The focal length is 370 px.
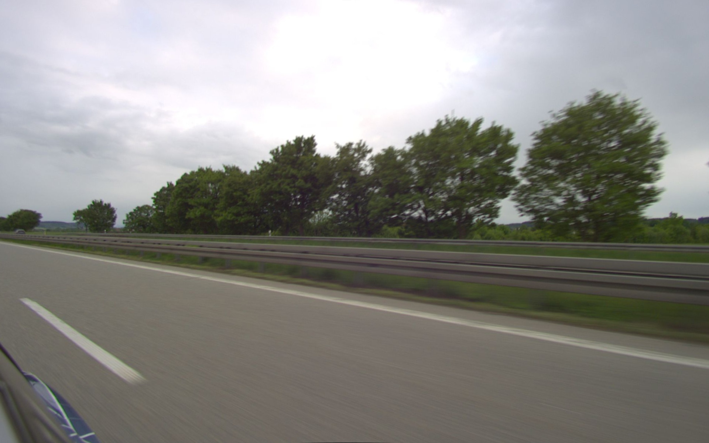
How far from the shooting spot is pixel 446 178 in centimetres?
2689

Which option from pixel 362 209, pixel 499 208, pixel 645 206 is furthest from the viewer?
pixel 362 209

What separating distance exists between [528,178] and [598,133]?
4694 mm

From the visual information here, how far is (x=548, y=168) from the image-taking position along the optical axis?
2550 centimetres

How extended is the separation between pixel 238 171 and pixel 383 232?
28054 mm

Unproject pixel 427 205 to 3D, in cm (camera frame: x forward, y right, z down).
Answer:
(2828, 600, -114)

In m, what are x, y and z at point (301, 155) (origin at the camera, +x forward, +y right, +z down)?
(40.99, -5.34, -6.97)

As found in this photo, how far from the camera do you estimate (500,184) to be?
26.5 m

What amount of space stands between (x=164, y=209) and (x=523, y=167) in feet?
191

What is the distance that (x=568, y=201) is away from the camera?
88.7ft

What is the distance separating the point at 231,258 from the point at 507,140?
24381 millimetres

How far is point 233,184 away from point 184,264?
36.0 m

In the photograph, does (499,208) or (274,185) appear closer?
(499,208)

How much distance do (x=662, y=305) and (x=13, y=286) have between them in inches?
553

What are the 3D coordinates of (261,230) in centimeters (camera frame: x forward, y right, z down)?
(5025, -1186, 141)

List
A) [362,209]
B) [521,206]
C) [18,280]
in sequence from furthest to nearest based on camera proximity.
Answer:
[362,209], [521,206], [18,280]

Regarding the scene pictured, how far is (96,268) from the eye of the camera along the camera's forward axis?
1371 cm

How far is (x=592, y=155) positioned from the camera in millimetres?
23981

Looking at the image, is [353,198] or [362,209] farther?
[362,209]

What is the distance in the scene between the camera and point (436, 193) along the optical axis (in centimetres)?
3093

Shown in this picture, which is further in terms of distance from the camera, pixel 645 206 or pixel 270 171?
pixel 270 171

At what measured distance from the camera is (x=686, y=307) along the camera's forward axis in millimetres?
5518

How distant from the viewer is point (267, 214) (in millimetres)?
53020
